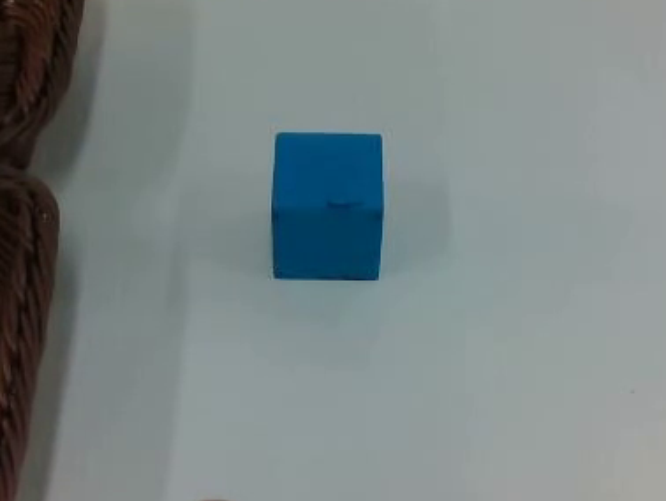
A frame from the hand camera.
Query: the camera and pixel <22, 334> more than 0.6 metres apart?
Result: no
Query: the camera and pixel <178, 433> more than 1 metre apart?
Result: no
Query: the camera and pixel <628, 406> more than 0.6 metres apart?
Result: no
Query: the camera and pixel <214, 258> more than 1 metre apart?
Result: no
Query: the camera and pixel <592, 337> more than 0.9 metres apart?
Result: no
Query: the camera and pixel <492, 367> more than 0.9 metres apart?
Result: no
